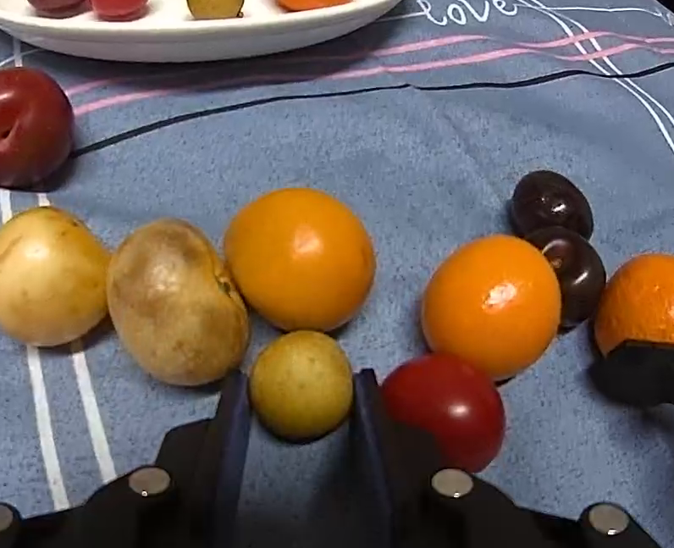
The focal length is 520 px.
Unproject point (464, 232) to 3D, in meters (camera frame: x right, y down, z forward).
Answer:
(0.044, -0.014, 0.176)

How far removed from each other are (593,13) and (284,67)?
24.6 cm

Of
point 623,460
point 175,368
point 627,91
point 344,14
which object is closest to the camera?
point 175,368

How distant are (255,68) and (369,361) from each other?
0.446ft

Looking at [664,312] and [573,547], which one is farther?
[664,312]

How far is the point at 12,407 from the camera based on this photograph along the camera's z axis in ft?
0.372

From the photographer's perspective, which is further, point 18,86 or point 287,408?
point 18,86

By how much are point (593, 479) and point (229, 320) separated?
11.1 centimetres

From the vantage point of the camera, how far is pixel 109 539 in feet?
0.204

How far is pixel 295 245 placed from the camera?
4.77 inches

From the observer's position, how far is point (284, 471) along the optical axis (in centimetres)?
12.0

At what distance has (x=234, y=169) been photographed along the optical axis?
0.176m

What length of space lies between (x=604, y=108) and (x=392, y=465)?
23.1 centimetres

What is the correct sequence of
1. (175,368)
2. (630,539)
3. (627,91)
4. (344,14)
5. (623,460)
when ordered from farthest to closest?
(627,91)
(344,14)
(623,460)
(175,368)
(630,539)

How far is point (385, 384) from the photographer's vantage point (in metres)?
0.120

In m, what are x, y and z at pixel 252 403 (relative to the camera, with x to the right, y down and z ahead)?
(-0.020, 0.031, 0.120)

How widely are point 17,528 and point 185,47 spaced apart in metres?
0.169

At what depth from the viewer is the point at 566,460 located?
13.3cm

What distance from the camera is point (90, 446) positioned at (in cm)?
11.3

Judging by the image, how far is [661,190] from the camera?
210mm

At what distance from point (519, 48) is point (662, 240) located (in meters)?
0.130

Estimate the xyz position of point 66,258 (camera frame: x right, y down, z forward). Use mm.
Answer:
(-63, -3, 111)

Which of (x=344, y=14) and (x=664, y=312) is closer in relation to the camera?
(x=664, y=312)
